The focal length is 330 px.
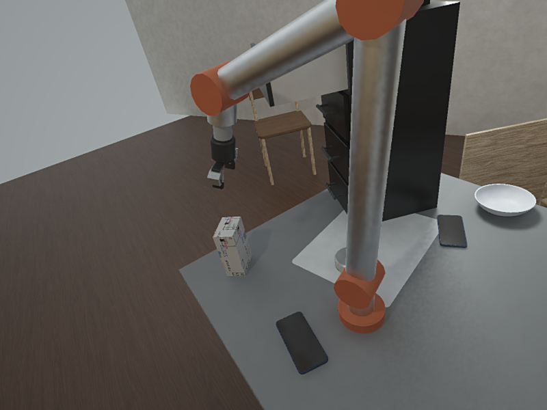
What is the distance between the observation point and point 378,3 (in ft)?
1.234

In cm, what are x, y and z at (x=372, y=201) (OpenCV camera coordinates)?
(17.1, -0.6, 56.1)

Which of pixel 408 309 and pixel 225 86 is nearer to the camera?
pixel 225 86

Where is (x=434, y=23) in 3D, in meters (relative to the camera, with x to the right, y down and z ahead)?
(0.380, -0.429, 0.772)

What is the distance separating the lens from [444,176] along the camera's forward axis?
1216mm

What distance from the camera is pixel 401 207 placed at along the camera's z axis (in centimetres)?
105.2

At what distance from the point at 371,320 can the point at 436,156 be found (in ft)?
1.753

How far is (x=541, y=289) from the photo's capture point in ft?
2.514

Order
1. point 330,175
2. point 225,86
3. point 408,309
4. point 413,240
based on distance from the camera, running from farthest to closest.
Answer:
point 330,175 → point 413,240 → point 408,309 → point 225,86

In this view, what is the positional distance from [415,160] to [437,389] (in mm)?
599

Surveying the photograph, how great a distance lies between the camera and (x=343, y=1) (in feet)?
1.298

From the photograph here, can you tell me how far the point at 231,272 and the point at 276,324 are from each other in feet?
0.776

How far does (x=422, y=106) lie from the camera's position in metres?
0.879

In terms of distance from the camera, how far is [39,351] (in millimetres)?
1805

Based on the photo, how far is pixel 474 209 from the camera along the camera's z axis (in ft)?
3.405

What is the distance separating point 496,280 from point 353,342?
39.7 cm

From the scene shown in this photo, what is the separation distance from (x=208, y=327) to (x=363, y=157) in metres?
1.493

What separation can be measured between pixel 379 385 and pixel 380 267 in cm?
23.5

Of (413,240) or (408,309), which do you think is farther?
(413,240)

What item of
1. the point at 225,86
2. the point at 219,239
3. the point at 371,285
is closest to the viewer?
the point at 225,86

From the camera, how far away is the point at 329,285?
2.922ft

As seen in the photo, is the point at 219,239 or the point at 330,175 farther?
the point at 330,175

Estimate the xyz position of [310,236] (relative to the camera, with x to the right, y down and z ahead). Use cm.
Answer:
(12.2, 10.4, 107.4)
